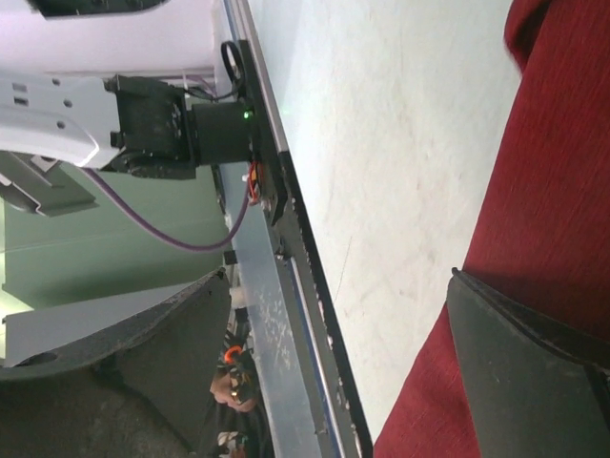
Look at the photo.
Q1. how far from the cloth @ (x=607, y=240) are the gripper tips right now
a) 85 mm b) 39 mm
A1. a

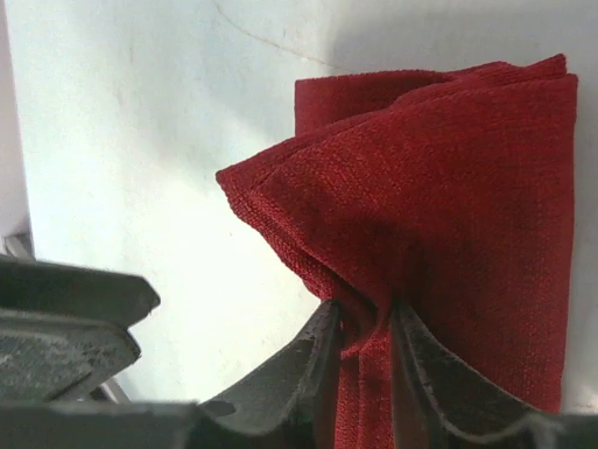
Q2. how far from the dark red napkin @ (x=408, y=201) are the gripper tips right now
a) 38 mm b) 20 mm
A2. a

